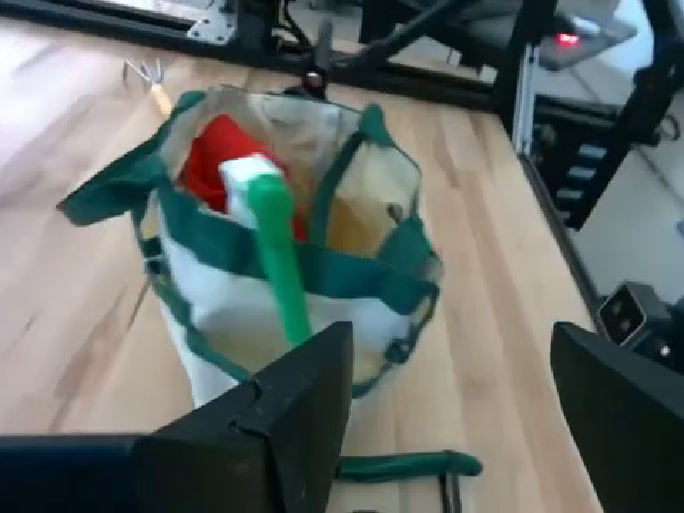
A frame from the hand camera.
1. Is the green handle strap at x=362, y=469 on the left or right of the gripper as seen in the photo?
Left.
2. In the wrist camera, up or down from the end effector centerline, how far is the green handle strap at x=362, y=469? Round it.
14 centimeters down.
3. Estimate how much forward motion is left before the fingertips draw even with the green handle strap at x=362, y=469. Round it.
11 centimeters.
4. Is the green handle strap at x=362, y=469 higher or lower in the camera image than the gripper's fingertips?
Lower.
